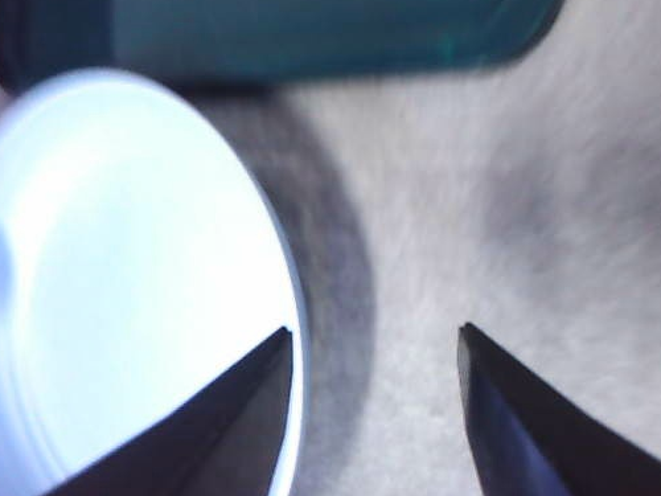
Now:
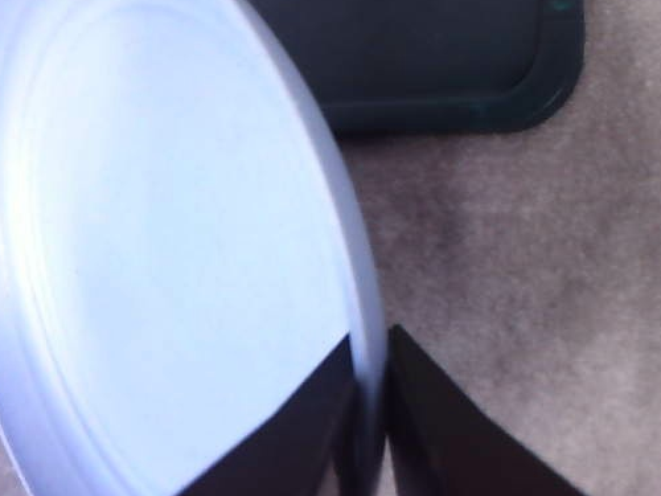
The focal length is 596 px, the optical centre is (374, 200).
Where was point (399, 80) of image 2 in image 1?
[357, 14]
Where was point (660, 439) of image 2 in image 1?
[659, 419]
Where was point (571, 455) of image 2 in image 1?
hidden
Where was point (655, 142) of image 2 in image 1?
[654, 76]
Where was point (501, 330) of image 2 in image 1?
[480, 299]
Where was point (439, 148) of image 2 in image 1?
[405, 94]
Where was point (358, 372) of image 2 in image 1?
on the gripper
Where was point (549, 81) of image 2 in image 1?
[528, 8]
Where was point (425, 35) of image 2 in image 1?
out of view
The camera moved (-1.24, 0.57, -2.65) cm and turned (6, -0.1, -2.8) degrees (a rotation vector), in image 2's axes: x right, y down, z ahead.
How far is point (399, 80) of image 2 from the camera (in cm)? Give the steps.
Match in image 1: (357, 14)
Lens distortion: small
With the camera's turn undone = (357, 14) rotated by (-6, 0.1, 2.8) degrees = (366, 80)
Parallax in x = 366 - 399 = -33 px
Pixels from centre = 366 - 374 = -8 px
Depth = (focal length * move right - pixels from centre * move ahead) / parallax = (596 * (-1.24) - (-8) * (-2.65)) / (-33) = (-739.04 - 21.2) / (-33) = -760.24 / (-33) = 23.0 cm
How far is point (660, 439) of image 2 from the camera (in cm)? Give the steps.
Match in image 1: (659, 419)
Lens distortion: small
With the camera's turn undone = (659, 419) rotated by (-6, 0.1, 2.8) degrees = (661, 508)
Parallax in y = 508 - 439 = 69 px
Pixels from centre = 508 - 200 = 308 px
Depth = (focal length * move down - pixels from centre * move ahead) / parallax = (596 * 0.57 - 308 * (-2.65)) / 69 = (339.72 - (-816.2)) / 69 = 1155.92 / 69 = 16.8 cm
